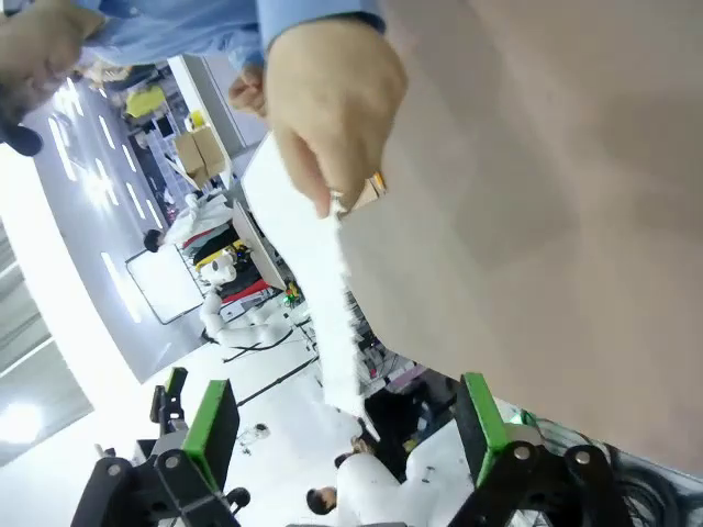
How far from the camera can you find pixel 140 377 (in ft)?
12.64

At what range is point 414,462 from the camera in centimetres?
74.3

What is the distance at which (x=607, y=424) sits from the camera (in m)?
0.30

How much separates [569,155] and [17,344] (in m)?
5.07

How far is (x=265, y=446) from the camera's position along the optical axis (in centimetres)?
275.8

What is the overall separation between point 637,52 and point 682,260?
120 mm

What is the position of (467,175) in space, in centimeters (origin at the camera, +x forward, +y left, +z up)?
(32.8, -9.9, 8.4)

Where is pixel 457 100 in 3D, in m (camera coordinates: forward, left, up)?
(0.285, -0.082, 0.135)

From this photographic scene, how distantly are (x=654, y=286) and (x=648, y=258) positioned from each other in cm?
2.0

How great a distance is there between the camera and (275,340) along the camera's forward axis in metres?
2.50

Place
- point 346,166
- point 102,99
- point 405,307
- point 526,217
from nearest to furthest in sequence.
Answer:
point 346,166 → point 526,217 → point 405,307 → point 102,99

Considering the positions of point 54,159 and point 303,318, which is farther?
point 54,159

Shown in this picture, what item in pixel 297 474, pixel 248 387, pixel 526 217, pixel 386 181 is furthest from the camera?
pixel 248 387

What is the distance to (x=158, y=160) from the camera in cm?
599.3

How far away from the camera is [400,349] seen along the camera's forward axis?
784mm

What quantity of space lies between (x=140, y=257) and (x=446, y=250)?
4927 mm

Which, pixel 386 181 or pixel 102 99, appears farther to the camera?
pixel 102 99

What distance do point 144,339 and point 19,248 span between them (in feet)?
6.34

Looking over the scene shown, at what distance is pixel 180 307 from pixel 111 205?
199.1 centimetres

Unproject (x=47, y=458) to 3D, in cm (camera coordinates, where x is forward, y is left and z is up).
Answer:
(305.8, 328.2, -199.5)

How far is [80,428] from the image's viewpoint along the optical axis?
3.31 m

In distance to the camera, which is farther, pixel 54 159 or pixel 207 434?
pixel 54 159

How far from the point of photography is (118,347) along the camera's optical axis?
3.64 meters
